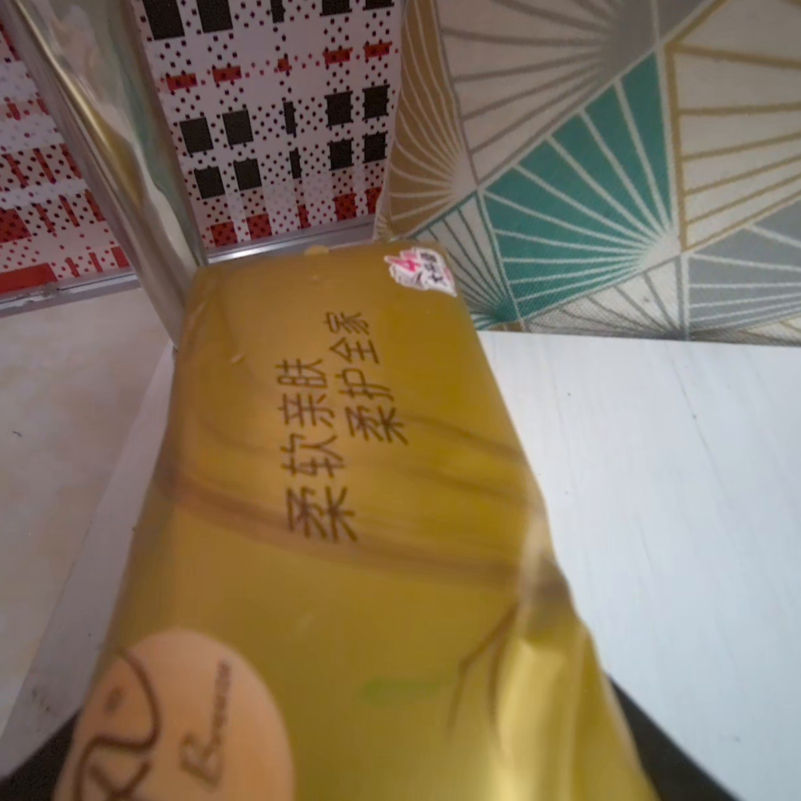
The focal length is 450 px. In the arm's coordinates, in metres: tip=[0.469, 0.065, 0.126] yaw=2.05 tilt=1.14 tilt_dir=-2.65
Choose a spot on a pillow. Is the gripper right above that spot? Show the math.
Pillow: pixel (680, 172)
Where the gripper would land: (363, 686)
Gap right in the image ≈ 0.107 m
Gap up in the image ≈ 0.124 m
Image right, in the arm's axes = (cos(yaw), sin(yaw)) = (cos(2.05), sin(2.05)) = (-0.461, 0.887)
Image up, in the arm's axes = (-sin(yaw), cos(yaw)) = (-0.887, -0.461)
Move = gap right × image right + gap up × image up = 0.107 × (-0.461, 0.887) + 0.124 × (-0.887, -0.461) = (-0.159, 0.038) m
New position = tip + move = (0.469, 0.065) + (-0.159, 0.038) = (0.310, 0.103) m
Distance to move = √((-0.159)² + 0.038²) = 0.163 m
Lined up (within 0.02 m)? 0.163 ≥ 0.02, so no
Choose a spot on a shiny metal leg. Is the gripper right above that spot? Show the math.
Shiny metal leg: pixel (139, 207)
Where the gripper would land: (363, 686)
Gap right in the image ≈ -0.070 m
Gap up in the image ≈ 0.117 m
Image right, in the arm's axes = (cos(yaw), sin(yaw)) = (cos(2.05), sin(2.05)) = (-0.461, 0.887)
Image up, in the arm's axes = (-sin(yaw), cos(yaw)) = (-0.887, -0.461)
Move = gap right × image right + gap up × image up = -0.070 × (-0.461, 0.887) + 0.117 × (-0.887, -0.461) = (-0.072, -0.116) m
New position = tip + move = (0.469, 0.065) + (-0.072, -0.116) = (0.397, -0.051) m
Distance to move = √((-0.072)² + (-0.116)²) = 0.137 m
Lined up (within 0.02 m)? 0.137 ≥ 0.02, so no
